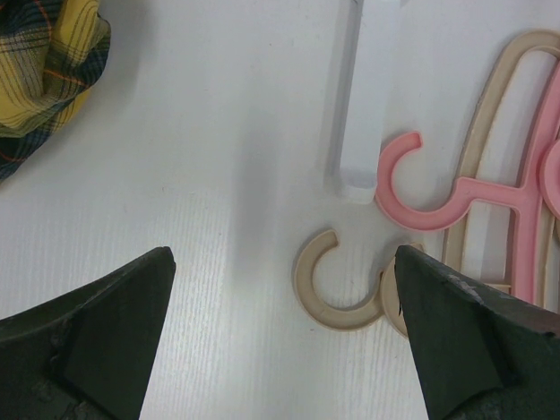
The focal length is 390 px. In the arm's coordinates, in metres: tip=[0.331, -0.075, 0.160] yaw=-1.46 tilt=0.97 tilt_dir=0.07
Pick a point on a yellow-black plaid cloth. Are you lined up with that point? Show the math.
Yellow-black plaid cloth: at (6, 47)
Spot straight below the gripper: (274, 247)
Offset right in the picture: about -0.142 m
Offset up in the picture: about 0.107 m
Picture right, in the arm's axes = (cos(yaw), sin(yaw)) = (cos(-1.46), sin(-1.46)) = (0.111, -0.994)
Picture up, in the arm's axes = (-sin(yaw), cos(yaw)) = (0.994, 0.111)
Move = offset right * picture right + offset up * picture up = -0.142 * (0.111, -0.994) + 0.107 * (0.994, 0.111) = (0.091, 0.153) m
Goal = tip + move = (0.331, -0.075) + (0.091, 0.153) = (0.422, 0.078) m
Distance to move = sqrt(0.091^2 + 0.153^2) = 0.178 m
Lined up (within 0.02 m)? 0.178 >= 0.02, so no
